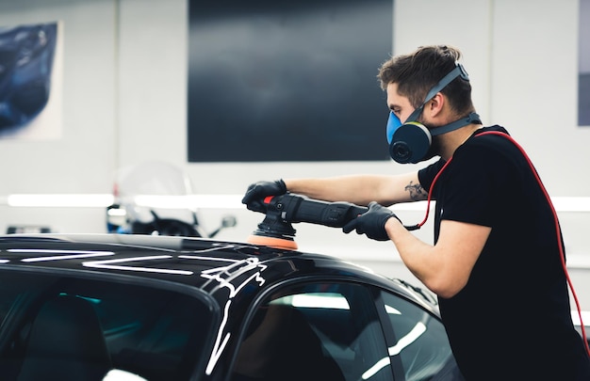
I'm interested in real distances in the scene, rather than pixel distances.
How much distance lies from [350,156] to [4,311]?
5.01 meters

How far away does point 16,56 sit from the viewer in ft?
26.2

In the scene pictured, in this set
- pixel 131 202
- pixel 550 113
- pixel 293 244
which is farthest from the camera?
pixel 550 113

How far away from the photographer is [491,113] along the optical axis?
5.90 m

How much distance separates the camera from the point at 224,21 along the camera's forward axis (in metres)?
6.83

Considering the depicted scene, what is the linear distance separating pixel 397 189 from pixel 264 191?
51 cm

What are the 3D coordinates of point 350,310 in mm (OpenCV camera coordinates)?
(162, 353, 1829)

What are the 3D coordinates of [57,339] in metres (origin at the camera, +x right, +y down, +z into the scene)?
(-0.59, 0.37, 1.55)

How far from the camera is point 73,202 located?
25.0ft

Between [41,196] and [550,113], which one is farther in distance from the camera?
[41,196]

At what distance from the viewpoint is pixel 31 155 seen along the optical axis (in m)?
7.96

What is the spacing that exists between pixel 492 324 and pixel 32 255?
1223mm

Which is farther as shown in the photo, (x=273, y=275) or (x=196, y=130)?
(x=196, y=130)

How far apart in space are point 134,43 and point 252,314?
6.49 m

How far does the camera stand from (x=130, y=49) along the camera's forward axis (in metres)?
7.33

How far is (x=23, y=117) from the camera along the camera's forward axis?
7965 millimetres

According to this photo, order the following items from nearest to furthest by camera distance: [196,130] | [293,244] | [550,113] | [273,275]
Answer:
[273,275], [293,244], [550,113], [196,130]

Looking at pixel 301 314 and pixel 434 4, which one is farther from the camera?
pixel 434 4

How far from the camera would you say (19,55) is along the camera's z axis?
798 centimetres

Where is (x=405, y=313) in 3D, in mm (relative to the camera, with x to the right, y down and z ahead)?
(365, 407, 2059)

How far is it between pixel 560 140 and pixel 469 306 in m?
4.54

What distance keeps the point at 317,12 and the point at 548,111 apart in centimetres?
248

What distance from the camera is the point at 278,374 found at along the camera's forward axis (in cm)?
151
